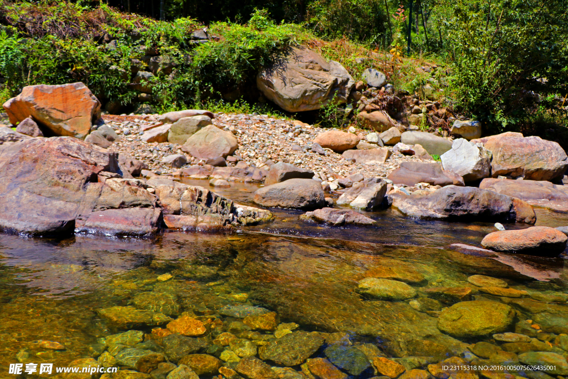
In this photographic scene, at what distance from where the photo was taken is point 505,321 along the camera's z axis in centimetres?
249

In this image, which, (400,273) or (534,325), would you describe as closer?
(534,325)

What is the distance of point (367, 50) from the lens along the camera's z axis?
12195 millimetres

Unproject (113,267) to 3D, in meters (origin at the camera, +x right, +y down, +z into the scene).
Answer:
(-1.44, 0.66, 3.10)

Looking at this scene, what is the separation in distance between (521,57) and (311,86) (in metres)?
5.38

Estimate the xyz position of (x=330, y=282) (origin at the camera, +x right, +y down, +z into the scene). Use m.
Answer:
(0.39, 0.77, 3.06)

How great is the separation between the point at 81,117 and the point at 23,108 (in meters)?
1.08

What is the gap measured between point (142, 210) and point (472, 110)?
31.1ft

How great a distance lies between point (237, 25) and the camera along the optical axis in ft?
35.4

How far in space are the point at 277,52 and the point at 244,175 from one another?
4.74 m

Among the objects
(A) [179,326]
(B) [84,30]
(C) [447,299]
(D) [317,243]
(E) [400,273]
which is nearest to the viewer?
(A) [179,326]

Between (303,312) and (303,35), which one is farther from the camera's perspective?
(303,35)

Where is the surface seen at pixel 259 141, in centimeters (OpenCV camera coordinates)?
(-58, -113, 868)

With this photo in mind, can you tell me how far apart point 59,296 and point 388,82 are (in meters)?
10.8

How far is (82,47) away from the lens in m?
9.48

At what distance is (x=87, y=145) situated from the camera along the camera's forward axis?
482 cm

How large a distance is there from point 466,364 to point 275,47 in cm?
995

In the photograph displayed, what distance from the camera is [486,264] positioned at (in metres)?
3.64

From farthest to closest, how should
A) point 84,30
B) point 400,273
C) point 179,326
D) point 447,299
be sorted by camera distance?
point 84,30
point 400,273
point 447,299
point 179,326

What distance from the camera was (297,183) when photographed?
567cm

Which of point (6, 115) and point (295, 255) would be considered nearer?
point (295, 255)

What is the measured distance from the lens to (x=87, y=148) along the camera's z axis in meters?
4.70

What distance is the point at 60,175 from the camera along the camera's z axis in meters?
4.21
